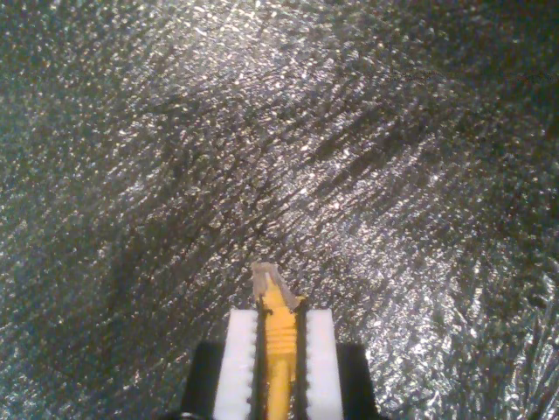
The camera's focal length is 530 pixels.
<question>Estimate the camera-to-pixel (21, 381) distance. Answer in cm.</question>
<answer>25</answer>
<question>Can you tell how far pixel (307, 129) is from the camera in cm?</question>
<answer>26</answer>
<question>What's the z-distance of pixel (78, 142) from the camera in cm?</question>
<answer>25</answer>
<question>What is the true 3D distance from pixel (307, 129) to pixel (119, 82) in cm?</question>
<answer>9</answer>
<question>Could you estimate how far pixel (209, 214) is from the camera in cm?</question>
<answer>25</answer>
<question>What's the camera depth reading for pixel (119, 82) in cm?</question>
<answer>25</answer>
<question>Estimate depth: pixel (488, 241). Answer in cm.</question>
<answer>26</answer>
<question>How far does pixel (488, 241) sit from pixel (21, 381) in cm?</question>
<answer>23</answer>
